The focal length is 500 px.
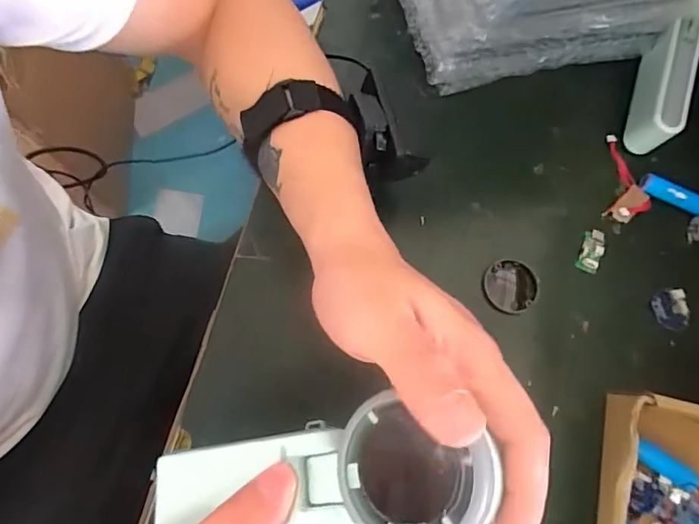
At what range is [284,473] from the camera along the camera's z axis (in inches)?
8.50

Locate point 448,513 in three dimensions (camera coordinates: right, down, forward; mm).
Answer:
(34, 87, 176)

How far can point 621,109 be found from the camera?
390mm

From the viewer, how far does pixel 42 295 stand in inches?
14.08

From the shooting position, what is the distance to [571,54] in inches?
15.28

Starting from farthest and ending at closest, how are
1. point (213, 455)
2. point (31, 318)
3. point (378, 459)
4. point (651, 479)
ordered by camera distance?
point (31, 318)
point (651, 479)
point (213, 455)
point (378, 459)

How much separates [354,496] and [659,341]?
0.27m

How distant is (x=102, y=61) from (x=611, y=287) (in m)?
1.20

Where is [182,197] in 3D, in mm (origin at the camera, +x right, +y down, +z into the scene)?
(-392, -151, 1154)

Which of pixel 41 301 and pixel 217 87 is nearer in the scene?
pixel 217 87

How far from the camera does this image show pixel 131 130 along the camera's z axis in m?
1.16

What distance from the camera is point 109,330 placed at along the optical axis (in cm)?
54.9

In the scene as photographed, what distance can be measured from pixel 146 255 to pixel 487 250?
1.294 ft

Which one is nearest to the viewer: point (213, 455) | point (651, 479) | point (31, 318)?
point (213, 455)

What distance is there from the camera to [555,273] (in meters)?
0.36

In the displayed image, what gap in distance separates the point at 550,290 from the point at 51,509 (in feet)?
1.56

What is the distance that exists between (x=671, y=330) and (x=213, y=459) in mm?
317

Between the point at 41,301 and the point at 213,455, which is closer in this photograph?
the point at 213,455

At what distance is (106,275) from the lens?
1.832 feet

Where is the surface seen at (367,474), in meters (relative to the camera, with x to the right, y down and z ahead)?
(0.007, 0.081, 0.192)

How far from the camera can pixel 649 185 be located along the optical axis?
37.7cm

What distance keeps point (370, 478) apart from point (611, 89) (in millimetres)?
356
